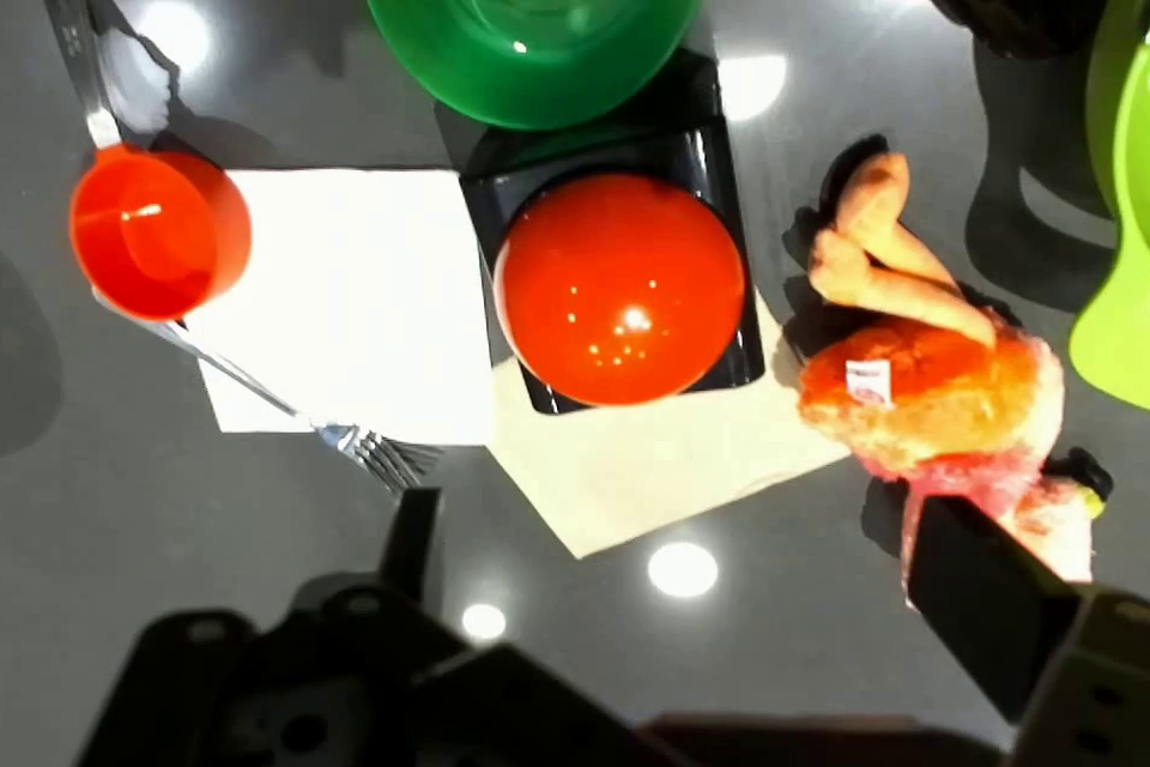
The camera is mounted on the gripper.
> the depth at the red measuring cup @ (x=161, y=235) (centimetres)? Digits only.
41.9
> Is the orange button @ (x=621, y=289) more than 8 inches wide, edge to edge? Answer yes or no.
No.
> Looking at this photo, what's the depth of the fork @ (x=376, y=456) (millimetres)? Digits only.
497
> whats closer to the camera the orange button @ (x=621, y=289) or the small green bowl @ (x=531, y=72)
orange button
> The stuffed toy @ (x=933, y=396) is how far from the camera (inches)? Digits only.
13.9
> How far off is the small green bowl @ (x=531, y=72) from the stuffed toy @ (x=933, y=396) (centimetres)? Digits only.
20.6
